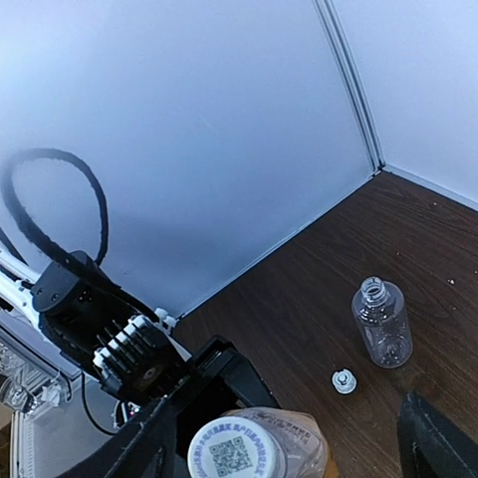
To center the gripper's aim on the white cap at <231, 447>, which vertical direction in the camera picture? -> Down
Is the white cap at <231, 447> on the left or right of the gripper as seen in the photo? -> Left
